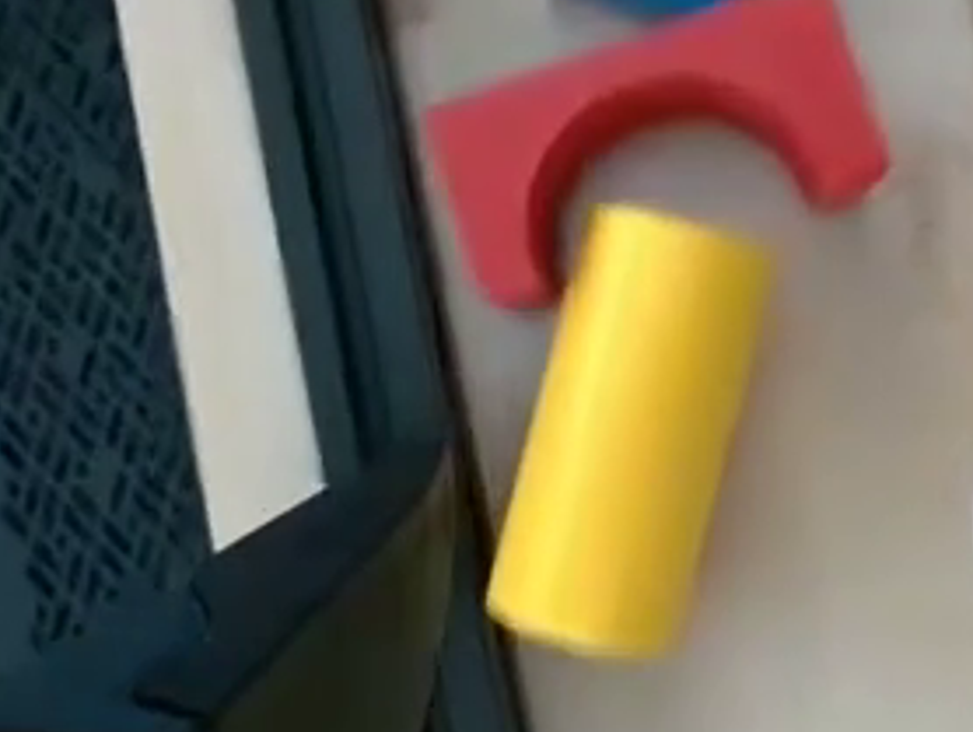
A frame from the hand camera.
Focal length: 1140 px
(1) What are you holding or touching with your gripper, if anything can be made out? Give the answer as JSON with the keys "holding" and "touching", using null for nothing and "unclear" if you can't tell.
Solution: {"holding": null, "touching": "unclear"}
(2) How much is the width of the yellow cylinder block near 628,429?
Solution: 0.029 m
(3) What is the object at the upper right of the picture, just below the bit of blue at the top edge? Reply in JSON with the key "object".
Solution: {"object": "red arch-shaped block"}
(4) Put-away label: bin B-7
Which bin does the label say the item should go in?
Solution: Bin B-7
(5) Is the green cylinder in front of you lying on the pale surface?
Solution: The cylinder on the pale surface is yellow, not green.
